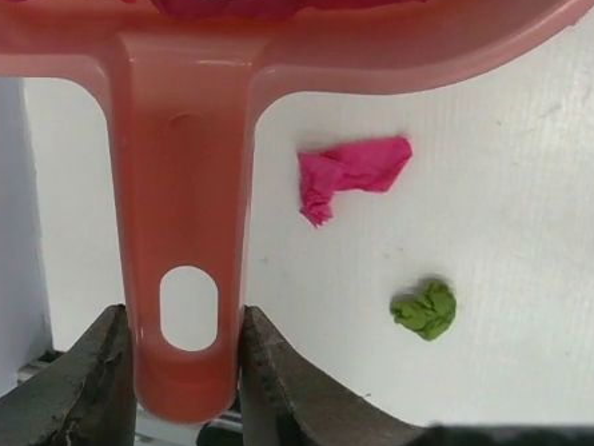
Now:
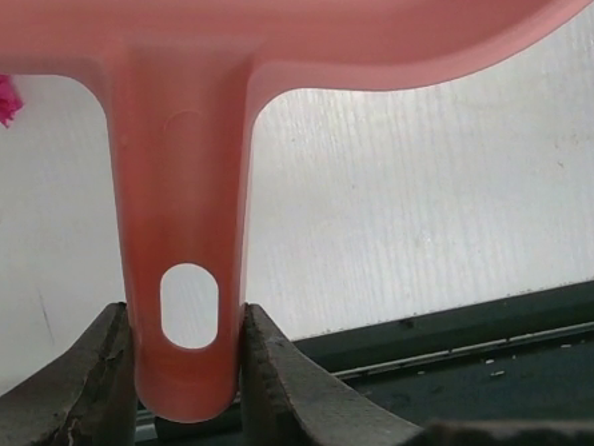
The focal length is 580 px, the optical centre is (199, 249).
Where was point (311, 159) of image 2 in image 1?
[541, 322]
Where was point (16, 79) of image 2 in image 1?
[333, 197]
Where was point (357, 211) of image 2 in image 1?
[564, 370]
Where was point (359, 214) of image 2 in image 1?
[566, 373]
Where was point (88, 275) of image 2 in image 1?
[338, 339]
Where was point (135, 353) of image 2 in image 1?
on the gripper
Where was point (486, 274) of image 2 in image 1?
out of view
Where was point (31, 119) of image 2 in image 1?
[334, 226]
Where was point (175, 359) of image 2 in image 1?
on the gripper
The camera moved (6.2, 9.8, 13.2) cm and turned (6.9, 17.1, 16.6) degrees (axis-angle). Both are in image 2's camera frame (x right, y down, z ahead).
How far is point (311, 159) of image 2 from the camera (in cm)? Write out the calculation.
Same point in image 1: (541, 322)
Lens distortion: small
With the camera's turn undone = (541, 322) rotated by (-6.9, -17.1, -16.6) degrees = (357, 313)
Parallax in y = 313 − 159 = 154 px
Pixels from centre = 313 − 249 = 64 px
Depth = (focal length × move down − pixels from centre × move ahead) ÷ parallax = (580 × 9.8 − 64 × 13.2) ÷ 154 = (5684 − 844.8) ÷ 154 = 4839.2 ÷ 154 = 31.4 cm
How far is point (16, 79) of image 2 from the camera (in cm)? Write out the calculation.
Same point in image 1: (333, 197)
Lens distortion: small
With the camera's turn undone = (333, 197) rotated by (-6.9, -17.1, -16.6) degrees = (150, 256)
Parallax in y = 256 − 79 = 177 px
Pixels from centre = 256 − 249 = 7 px
Depth = (focal length × move down − pixels from centre × move ahead) ÷ parallax = (580 × 9.8 − 7 × 13.2) ÷ 177 = (5684 − 92.4) ÷ 177 = 5591.6 ÷ 177 = 31.6 cm
